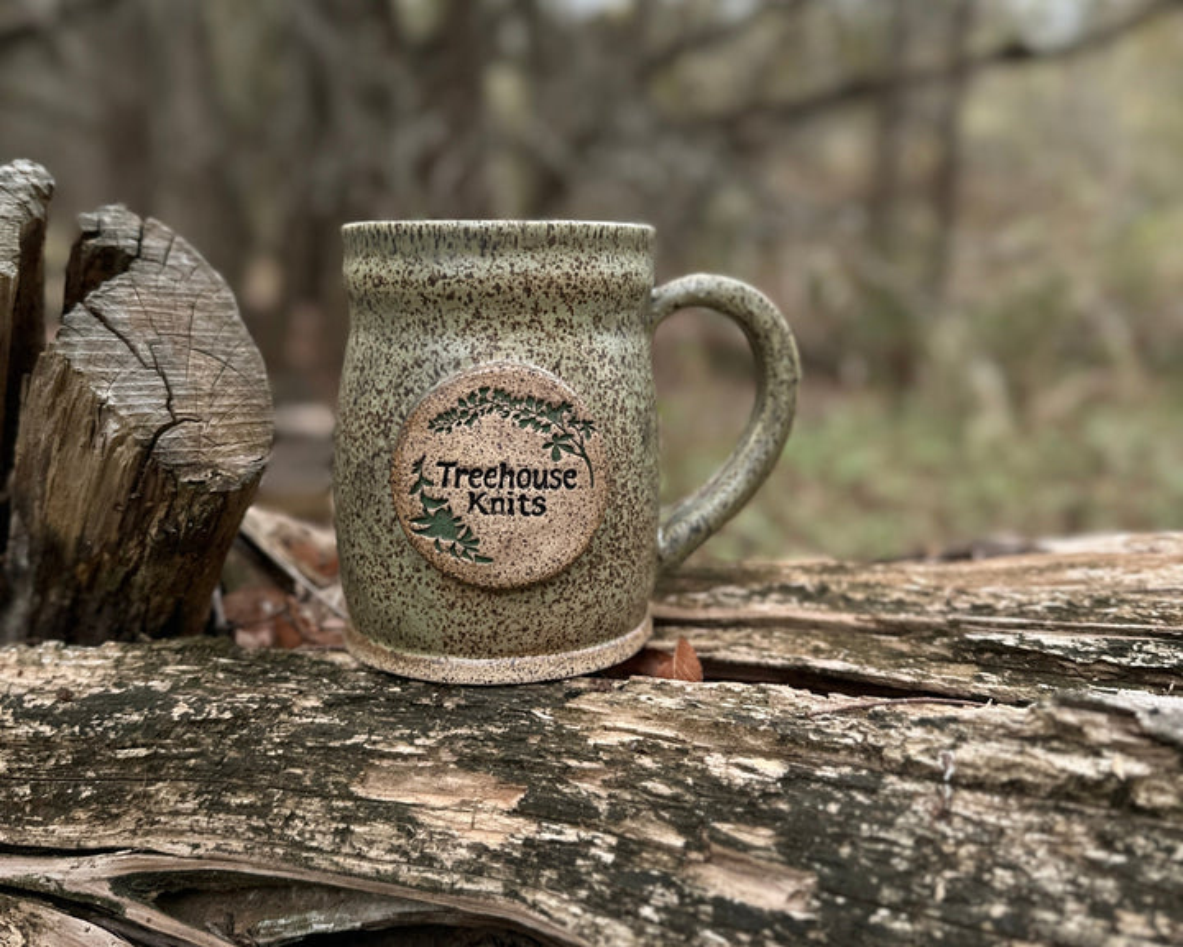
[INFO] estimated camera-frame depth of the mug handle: 17.3 in
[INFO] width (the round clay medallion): 2.3 in
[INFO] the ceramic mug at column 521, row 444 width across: 4.9 in
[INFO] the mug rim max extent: 3.1 in
